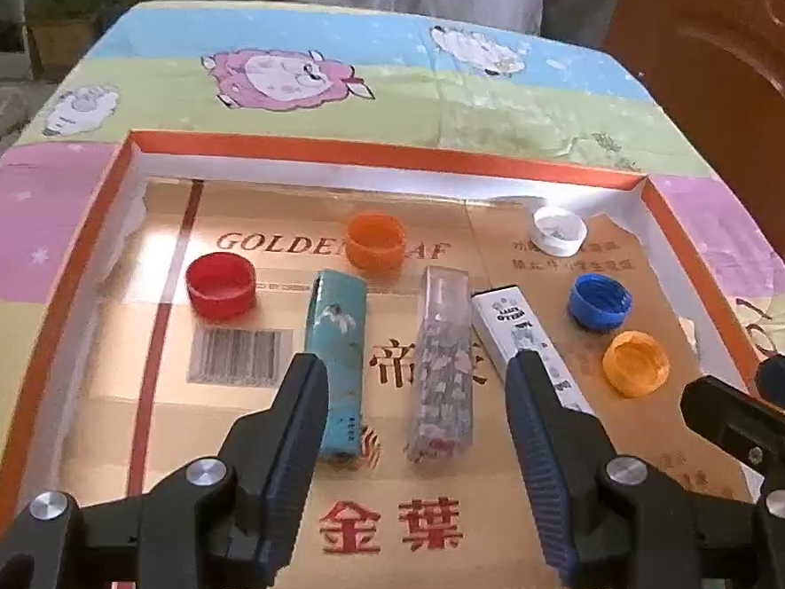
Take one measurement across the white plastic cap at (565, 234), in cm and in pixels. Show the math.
Physical size: about 2.9 cm
Edges: (533, 224), (584, 240)
Size in the image = sqrt((584 - 533)^2 + (240 - 224)^2) = 53 px
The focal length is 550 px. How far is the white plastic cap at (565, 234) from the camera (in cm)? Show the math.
Distance = focal length * physical size / size in the image = 550 * 2.9 / 53 = 30.1 cm
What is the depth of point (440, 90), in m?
0.416
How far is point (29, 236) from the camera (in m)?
0.221
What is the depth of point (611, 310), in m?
0.250
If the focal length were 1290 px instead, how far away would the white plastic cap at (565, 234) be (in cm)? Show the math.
Distance = focal length * physical size / size in the image = 1290 * 2.9 / 53 = 70.6 cm
